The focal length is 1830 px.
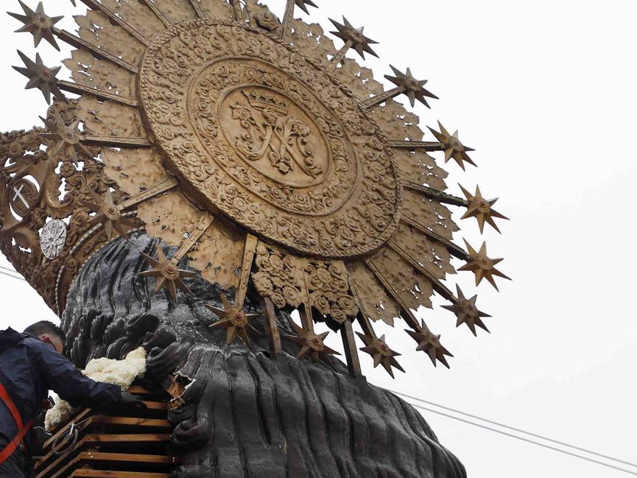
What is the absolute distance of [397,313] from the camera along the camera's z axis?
40.3ft

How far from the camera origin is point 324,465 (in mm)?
11151

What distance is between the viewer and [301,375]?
11595 millimetres

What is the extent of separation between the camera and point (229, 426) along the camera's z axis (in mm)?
10976

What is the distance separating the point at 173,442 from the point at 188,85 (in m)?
2.57

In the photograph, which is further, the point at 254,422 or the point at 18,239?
the point at 18,239

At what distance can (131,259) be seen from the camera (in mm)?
12352

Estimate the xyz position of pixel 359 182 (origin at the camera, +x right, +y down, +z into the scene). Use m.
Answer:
(0.28, -0.39, 12.74)

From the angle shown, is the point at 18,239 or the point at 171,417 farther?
the point at 18,239

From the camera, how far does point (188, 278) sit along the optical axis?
12120 millimetres

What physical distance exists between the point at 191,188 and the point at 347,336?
4.70ft

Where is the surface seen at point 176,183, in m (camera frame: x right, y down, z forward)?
(-0.90, -0.35, 11.67)

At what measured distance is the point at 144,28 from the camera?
1220 cm

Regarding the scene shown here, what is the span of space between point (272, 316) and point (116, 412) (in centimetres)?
128

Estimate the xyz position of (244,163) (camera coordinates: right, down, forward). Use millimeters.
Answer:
(-491, -496, 12130)

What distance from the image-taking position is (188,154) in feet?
38.7

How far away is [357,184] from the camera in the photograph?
1272 cm

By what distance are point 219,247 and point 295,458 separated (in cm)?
149

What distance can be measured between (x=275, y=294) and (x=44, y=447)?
1772mm

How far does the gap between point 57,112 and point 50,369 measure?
5.58 feet
